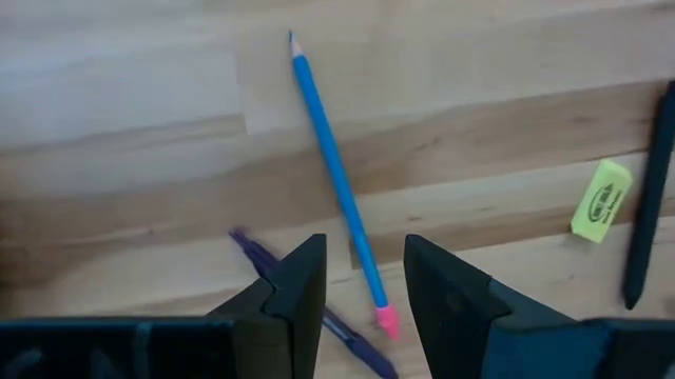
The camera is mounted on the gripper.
Query: To protect a centred gripper from the yellow eraser, on which side should a bumper pad go, right or left?
Result: right
Query: Is a small leftward camera yaw a good way to centre the yellow eraser?
Result: no
